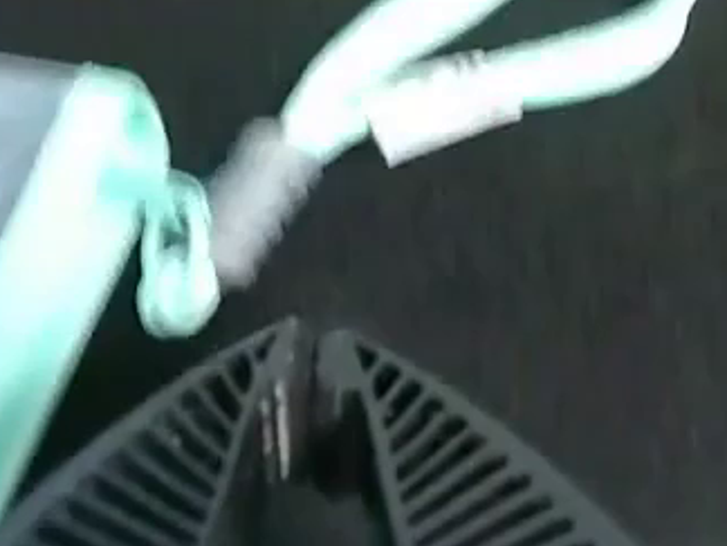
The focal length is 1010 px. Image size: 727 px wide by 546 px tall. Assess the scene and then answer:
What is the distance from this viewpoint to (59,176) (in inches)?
6.80

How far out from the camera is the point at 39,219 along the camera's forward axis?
0.556ft

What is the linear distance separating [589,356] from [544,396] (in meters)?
0.012

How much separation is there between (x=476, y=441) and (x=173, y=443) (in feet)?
0.107

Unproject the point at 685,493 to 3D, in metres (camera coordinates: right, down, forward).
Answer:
(0.057, 0.039, 0.182)

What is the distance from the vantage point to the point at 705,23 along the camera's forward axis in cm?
23.6

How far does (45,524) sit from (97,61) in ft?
0.520

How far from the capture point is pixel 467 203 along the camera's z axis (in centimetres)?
21.3

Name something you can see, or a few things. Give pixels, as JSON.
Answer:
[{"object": "pull ring", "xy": [176, 261]}]

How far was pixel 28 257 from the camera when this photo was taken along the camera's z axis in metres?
0.166

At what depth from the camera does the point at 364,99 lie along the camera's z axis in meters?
0.223

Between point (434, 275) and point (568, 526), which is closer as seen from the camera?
point (568, 526)

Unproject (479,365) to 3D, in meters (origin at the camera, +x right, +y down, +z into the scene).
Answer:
(0.022, 0.018, 0.195)

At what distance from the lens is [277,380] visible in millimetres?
126

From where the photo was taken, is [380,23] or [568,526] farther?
[380,23]

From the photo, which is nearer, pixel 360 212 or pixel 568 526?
pixel 568 526

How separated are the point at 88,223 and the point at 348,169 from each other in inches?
2.40

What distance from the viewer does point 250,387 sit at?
12.5 centimetres
